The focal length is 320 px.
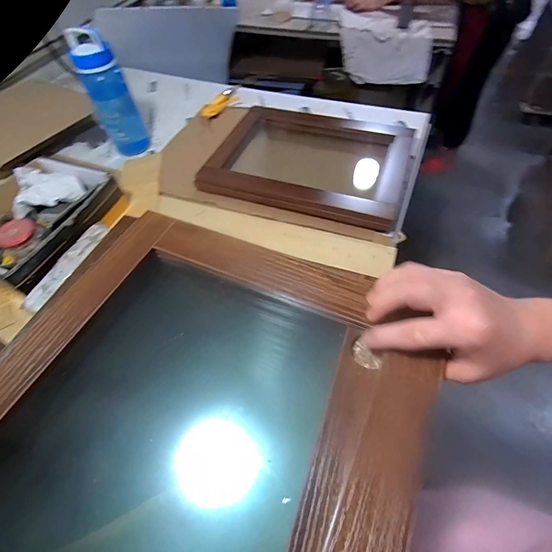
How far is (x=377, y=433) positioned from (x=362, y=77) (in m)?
1.646

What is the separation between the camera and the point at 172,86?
1.191 meters

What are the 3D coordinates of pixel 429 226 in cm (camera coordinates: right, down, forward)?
(95.6, -30.4, 197.3)

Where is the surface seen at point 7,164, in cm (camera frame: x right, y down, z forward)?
(-73.6, -30.6, 87.2)

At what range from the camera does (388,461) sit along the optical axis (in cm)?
21.9

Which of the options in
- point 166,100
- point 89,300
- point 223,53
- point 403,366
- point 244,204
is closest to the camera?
point 403,366

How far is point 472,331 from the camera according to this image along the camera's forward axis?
22.1cm

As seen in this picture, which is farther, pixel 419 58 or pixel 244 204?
pixel 419 58

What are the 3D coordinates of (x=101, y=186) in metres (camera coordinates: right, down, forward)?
(-0.385, -0.197, 0.699)

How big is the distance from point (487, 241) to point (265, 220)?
1.708 metres

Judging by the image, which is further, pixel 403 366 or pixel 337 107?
pixel 337 107

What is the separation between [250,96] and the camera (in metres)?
1.120

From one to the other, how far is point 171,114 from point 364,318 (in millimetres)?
1105

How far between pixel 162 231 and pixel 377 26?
4.945ft

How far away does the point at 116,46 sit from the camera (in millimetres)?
1335

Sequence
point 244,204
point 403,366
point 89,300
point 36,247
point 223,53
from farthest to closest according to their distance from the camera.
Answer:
point 223,53 > point 244,204 > point 36,247 > point 89,300 > point 403,366

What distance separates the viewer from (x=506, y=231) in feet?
6.091

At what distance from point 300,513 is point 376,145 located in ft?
2.856

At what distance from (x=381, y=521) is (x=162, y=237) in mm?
317

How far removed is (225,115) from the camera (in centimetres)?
102.8

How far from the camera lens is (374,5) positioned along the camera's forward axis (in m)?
1.433

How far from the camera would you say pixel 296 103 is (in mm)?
1063

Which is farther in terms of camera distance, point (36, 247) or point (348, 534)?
point (36, 247)
